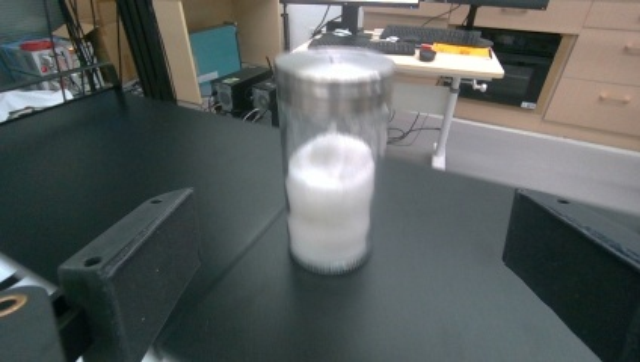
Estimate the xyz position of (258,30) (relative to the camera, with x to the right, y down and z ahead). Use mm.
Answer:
(-553, -1400, 3022)

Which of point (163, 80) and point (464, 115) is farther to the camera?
point (464, 115)

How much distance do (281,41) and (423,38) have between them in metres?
1.878

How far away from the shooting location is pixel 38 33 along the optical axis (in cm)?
275.9

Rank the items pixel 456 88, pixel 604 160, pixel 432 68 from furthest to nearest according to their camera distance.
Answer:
pixel 604 160, pixel 456 88, pixel 432 68

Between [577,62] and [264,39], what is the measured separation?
2.398 metres

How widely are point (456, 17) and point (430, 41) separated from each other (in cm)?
73.8

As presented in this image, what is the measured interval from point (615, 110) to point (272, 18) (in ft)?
8.532

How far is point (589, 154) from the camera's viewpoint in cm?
204.1

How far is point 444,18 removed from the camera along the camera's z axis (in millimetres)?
1966

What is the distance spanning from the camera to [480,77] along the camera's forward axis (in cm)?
112.3

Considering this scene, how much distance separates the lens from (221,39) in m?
2.814

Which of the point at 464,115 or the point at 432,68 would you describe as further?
the point at 464,115

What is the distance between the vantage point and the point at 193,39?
257.8cm

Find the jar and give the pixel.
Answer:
(329, 168)

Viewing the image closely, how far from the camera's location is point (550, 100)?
6.711 feet

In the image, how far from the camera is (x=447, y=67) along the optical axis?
1160 mm

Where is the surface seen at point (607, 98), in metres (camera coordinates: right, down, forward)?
(1.701, -0.490, 1.915)
